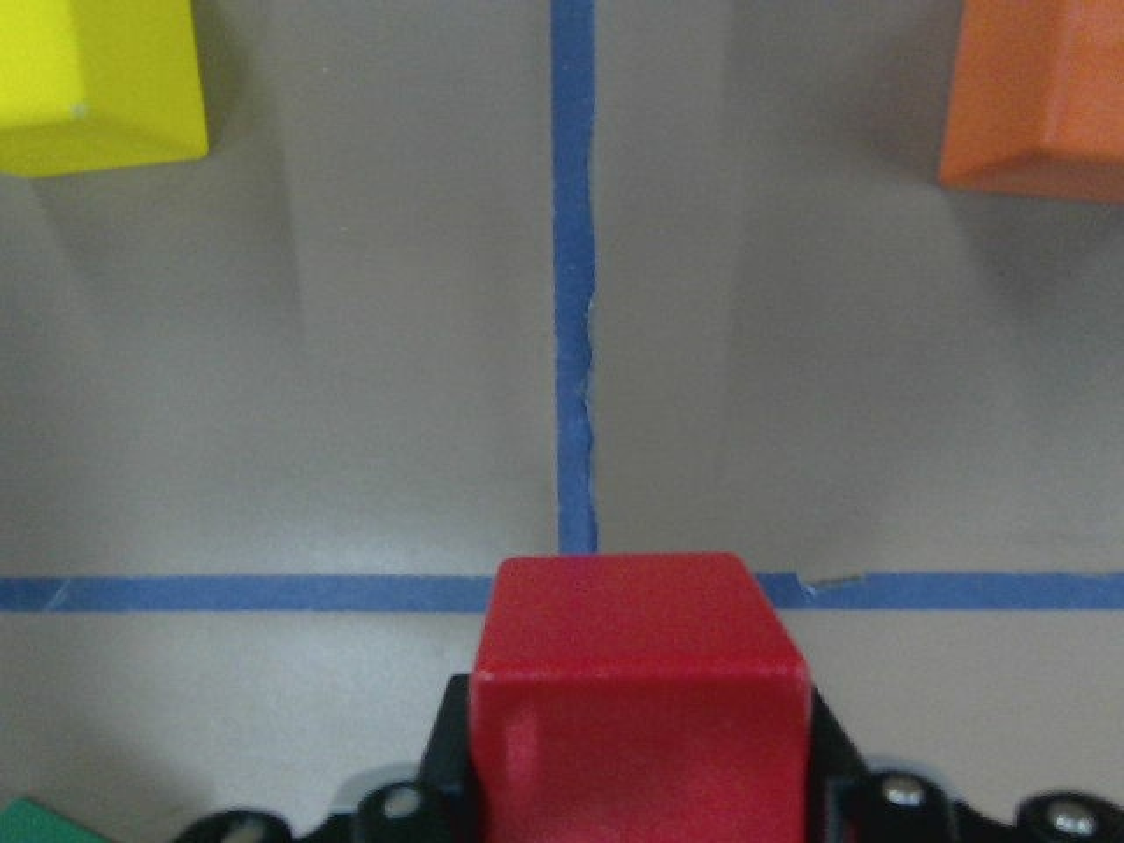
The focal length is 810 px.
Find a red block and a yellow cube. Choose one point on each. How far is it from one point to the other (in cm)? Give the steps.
Red block: at (641, 692), depth ≈ 11.6 cm
Yellow cube: at (99, 74), depth ≈ 15.0 cm
Offset in the image plane ≈ 14.2 cm
Depth offset = 15.0 − 11.6 = 3.4 cm
Straight-line distance = √(offset in the image plane² + depth offset²) = √(14.2² + 3.4²) = 14.6 cm
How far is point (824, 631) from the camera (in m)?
0.20
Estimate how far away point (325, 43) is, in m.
0.19
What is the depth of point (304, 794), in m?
0.22
